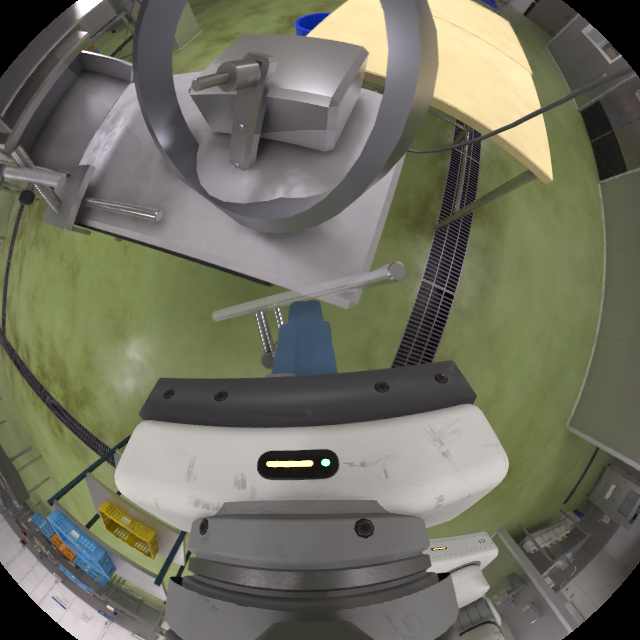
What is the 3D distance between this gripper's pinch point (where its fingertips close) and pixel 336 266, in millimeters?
175

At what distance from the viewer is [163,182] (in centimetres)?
30.3

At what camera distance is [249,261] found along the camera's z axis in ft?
1.045

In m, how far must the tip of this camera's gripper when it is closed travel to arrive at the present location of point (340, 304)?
0.176

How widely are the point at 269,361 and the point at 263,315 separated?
3.3 centimetres

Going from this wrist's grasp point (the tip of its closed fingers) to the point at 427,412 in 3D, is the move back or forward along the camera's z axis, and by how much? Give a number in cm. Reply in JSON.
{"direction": "back", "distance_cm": 10.3}

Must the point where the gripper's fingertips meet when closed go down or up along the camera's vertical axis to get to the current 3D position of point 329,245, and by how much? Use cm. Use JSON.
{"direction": "up", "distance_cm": 9.7}

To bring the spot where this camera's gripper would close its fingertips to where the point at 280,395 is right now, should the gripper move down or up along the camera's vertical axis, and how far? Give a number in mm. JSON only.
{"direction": "down", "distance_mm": 27}

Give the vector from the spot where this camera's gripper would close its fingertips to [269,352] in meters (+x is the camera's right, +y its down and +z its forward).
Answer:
(-0.025, 0.027, -0.001)

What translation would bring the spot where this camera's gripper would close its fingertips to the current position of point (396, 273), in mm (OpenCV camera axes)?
(52, -22, -33)

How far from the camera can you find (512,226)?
120.9 cm

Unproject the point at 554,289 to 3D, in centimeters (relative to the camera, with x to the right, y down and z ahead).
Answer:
(184.0, -23.9, 125.1)

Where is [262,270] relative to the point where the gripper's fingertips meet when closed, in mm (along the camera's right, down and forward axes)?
(-69, -63, 157)

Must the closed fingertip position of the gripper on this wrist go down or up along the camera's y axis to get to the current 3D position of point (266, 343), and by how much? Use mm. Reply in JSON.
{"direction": "down", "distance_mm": 21}

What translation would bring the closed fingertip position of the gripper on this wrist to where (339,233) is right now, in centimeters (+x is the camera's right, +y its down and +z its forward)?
(3.6, -11.5, 15.4)

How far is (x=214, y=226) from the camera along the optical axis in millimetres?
313

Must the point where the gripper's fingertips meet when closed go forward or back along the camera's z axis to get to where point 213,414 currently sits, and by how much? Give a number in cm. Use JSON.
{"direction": "back", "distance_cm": 10.1}

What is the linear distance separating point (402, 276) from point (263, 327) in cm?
9.9

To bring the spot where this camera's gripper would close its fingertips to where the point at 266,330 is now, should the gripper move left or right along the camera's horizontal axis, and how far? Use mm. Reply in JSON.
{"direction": "left", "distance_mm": 28}

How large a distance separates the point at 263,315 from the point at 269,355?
29mm
